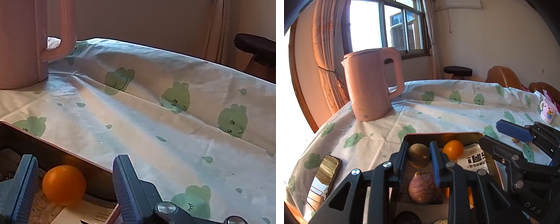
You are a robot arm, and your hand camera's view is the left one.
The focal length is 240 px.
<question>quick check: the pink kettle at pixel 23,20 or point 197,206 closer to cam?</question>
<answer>point 197,206</answer>
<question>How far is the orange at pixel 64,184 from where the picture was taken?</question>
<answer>approximately 17.6 centimetres</answer>
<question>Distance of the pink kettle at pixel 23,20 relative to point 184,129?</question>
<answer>approximately 28.0 centimetres</answer>
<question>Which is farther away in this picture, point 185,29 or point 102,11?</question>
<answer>point 185,29</answer>
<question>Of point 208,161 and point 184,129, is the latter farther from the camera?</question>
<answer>yes</answer>
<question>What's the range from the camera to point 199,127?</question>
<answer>approximately 32.1 centimetres</answer>
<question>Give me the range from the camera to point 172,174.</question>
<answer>approximately 24.6 centimetres</answer>
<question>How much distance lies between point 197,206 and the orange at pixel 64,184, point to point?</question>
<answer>approximately 12.6 centimetres</answer>
